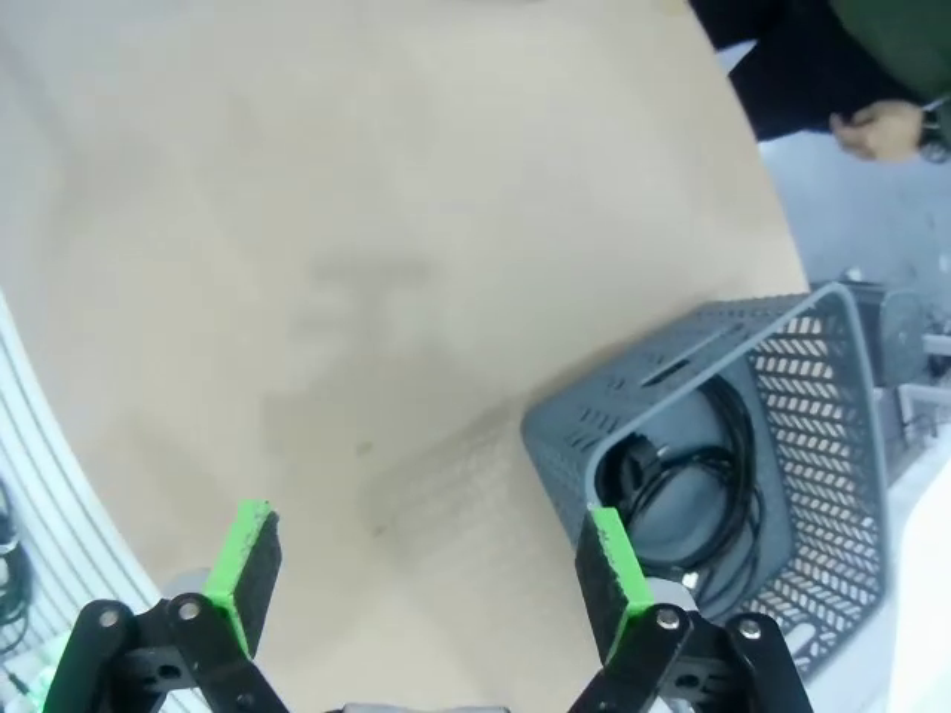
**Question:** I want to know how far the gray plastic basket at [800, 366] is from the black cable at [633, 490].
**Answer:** ~6.3 inches

